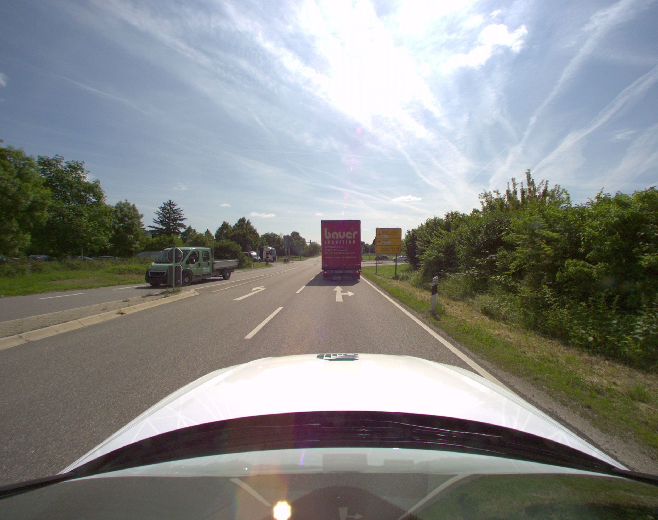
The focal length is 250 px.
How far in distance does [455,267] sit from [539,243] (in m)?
6.40

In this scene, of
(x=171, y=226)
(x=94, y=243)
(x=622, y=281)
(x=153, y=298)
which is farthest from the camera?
(x=171, y=226)

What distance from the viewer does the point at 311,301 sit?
28.7 feet

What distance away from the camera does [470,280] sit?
10471mm

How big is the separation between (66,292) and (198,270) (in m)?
5.49

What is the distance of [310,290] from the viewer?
11814mm

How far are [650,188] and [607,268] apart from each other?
1723 mm

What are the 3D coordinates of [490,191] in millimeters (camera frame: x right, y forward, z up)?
(10119, 15624, 4226)

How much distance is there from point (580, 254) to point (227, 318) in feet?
30.8

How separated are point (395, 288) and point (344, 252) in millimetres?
5364

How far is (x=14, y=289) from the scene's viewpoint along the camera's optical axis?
12170mm

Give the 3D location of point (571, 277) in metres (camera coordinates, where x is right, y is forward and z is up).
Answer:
(5.90, 6.06, -0.42)

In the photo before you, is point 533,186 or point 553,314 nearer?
point 553,314

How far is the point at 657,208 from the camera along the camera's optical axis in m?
5.08

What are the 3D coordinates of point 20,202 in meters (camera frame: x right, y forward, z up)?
(-16.33, 13.72, 3.01)

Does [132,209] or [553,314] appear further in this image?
[132,209]

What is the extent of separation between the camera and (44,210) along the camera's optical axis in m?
15.1

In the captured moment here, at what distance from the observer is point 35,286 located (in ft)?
42.5

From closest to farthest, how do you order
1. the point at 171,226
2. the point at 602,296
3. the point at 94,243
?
the point at 602,296, the point at 94,243, the point at 171,226

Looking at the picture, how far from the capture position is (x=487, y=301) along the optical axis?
28.0ft

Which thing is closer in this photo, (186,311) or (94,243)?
(186,311)

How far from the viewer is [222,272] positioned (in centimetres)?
1789

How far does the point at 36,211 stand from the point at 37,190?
1396 millimetres
